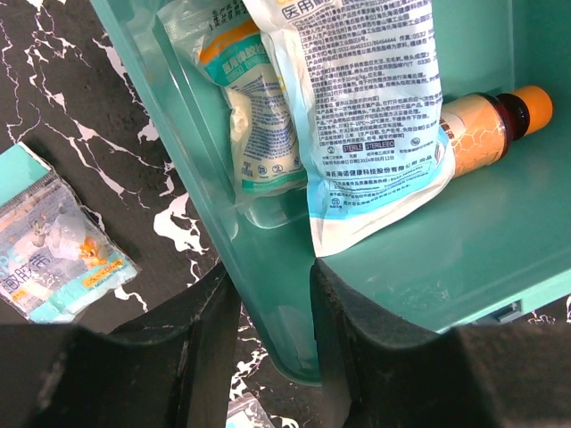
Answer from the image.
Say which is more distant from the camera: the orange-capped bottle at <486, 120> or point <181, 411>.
the orange-capped bottle at <486, 120>
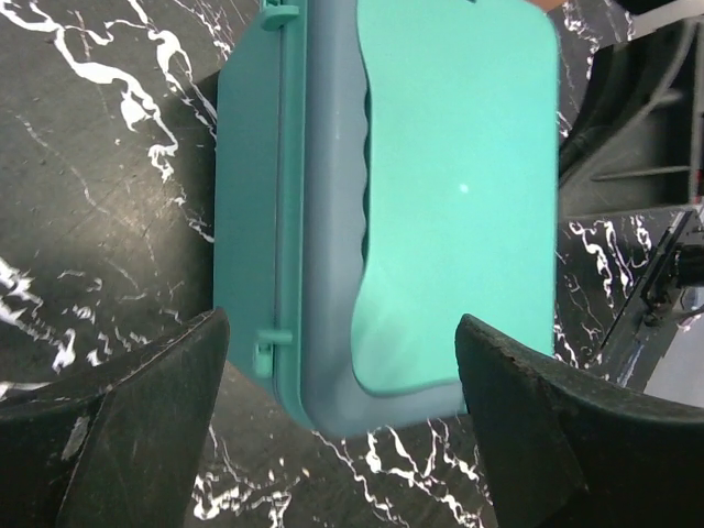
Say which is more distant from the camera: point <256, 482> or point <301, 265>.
point <256, 482>
